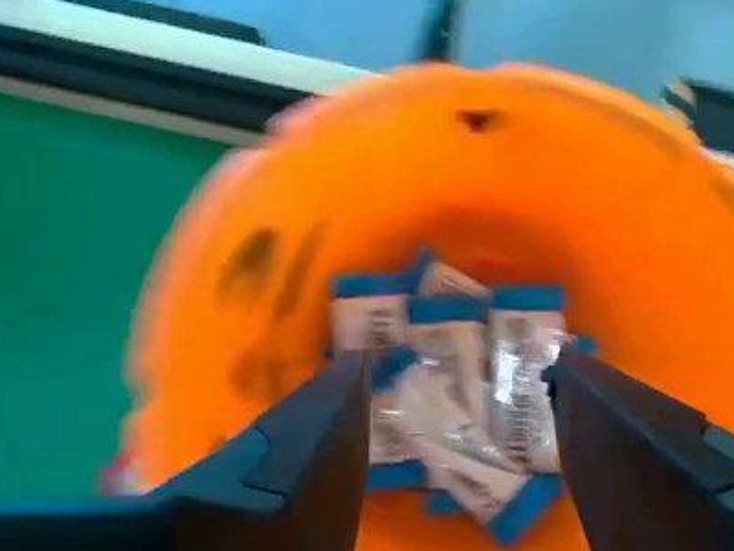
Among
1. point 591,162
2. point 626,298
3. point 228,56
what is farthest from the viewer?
point 228,56

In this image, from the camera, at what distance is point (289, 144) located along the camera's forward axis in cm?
15.4

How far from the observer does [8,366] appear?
288 millimetres

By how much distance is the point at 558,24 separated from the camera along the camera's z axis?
1.16 m

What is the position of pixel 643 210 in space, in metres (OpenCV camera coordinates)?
(0.086, -0.020, 0.179)

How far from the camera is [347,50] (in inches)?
45.37

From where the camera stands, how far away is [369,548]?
0.22 m

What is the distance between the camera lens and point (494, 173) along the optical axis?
0.697 ft

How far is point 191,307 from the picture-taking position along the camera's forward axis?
15.7 centimetres

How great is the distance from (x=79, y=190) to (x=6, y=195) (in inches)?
1.38

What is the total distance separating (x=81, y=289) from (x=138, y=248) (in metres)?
0.03

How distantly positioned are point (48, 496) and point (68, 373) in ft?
0.18

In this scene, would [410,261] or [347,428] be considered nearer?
[347,428]

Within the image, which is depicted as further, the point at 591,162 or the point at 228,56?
the point at 228,56

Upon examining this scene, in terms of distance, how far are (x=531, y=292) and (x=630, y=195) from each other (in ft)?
0.28

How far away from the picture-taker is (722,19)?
1154mm

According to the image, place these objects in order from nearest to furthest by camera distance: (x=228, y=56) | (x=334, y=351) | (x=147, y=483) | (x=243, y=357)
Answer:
1. (x=147, y=483)
2. (x=243, y=357)
3. (x=334, y=351)
4. (x=228, y=56)

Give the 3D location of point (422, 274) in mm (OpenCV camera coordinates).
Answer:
(26, 0, 265)

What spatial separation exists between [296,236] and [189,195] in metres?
0.11

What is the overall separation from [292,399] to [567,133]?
122mm

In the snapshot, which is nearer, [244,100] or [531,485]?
[531,485]

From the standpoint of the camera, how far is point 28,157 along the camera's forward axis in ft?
0.97

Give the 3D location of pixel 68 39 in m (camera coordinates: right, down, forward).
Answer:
(-0.139, -0.110, 0.287)
